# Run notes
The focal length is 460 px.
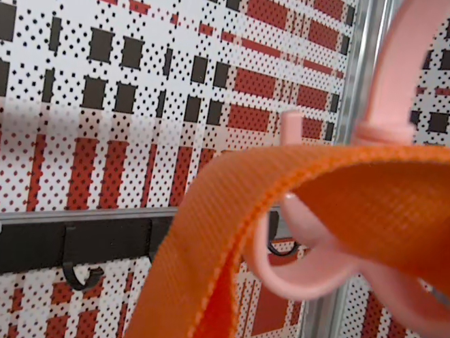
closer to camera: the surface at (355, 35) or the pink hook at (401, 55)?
Looks like the pink hook at (401, 55).
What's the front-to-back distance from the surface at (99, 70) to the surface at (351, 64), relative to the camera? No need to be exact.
My estimate is 29 cm.
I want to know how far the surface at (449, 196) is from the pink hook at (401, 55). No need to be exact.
I get 3 cm.
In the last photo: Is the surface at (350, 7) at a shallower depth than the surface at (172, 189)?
No.
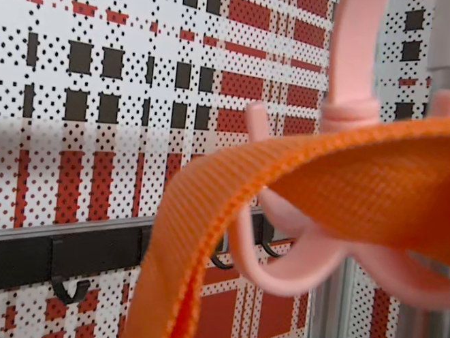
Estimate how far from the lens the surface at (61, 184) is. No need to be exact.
The camera is 34 cm from the surface at (61, 184).
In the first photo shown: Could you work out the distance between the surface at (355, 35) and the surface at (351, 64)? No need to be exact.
Around 3 cm, point to point.
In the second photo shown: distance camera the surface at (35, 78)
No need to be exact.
Somewhere near 31 cm.
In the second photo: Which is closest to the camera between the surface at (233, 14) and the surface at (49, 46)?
That's the surface at (49, 46).
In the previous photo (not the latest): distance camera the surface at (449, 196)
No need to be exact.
About 9 cm.
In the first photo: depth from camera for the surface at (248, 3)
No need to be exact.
The depth is 46 cm.
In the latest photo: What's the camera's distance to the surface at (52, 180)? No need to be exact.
Approximately 33 cm.
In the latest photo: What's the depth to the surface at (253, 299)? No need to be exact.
About 56 cm.
